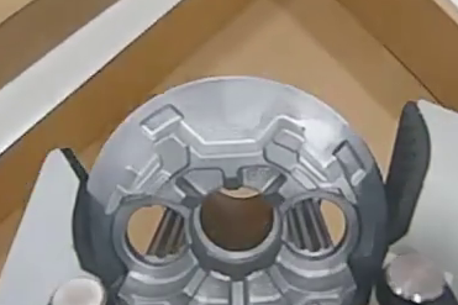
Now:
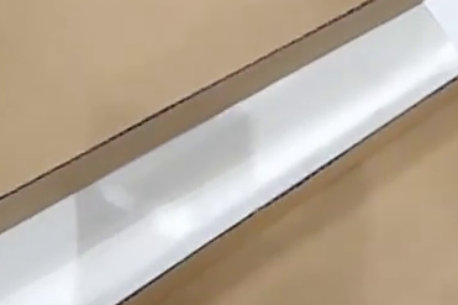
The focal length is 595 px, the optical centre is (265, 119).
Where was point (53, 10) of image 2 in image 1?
out of view
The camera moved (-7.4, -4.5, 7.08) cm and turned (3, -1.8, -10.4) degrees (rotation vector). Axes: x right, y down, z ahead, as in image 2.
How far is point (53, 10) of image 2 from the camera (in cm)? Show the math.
In image 1: out of view, so can't triangulate
Depth by eye ≈ 27.6 cm
